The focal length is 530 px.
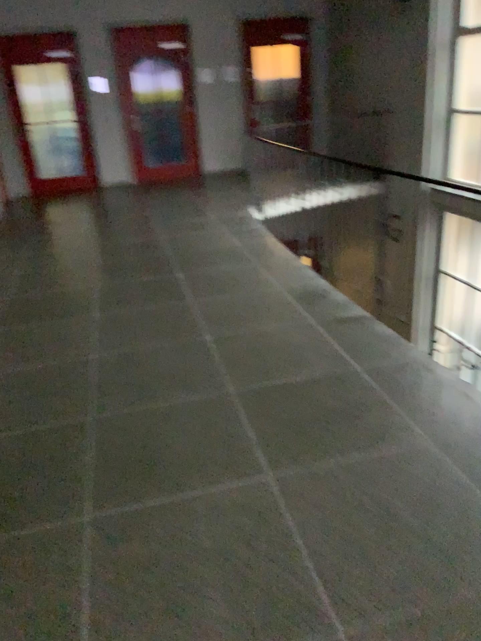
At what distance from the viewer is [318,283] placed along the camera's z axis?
4082 mm

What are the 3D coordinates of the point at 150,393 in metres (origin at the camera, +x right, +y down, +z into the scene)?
(-0.45, 0.40, 2.71)

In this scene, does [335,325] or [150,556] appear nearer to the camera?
[150,556]

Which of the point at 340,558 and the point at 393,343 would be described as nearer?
the point at 340,558

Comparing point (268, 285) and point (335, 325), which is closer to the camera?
point (335, 325)

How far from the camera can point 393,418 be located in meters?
2.38

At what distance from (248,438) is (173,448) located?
324 mm

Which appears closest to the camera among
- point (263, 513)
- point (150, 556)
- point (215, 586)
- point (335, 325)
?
point (215, 586)

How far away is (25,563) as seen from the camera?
5.77 feet

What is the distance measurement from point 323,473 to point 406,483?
305mm

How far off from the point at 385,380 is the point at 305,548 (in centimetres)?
116

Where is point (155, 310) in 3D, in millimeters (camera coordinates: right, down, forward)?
(-591, -21, 3752)

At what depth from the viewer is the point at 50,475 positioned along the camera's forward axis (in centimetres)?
216

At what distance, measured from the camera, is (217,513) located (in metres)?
1.90

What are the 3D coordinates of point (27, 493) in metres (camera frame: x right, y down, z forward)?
(-0.82, 0.70, 2.08)

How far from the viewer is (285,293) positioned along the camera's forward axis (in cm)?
392

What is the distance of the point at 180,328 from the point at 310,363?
954mm

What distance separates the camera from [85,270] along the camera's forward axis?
186 inches

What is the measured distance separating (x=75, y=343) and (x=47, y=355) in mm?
195

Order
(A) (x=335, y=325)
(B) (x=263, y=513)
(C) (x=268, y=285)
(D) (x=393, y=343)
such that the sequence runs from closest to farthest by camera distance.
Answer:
(B) (x=263, y=513)
(D) (x=393, y=343)
(A) (x=335, y=325)
(C) (x=268, y=285)

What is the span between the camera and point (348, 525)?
5.93 feet

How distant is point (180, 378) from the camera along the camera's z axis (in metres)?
2.84

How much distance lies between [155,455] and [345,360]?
1201 millimetres
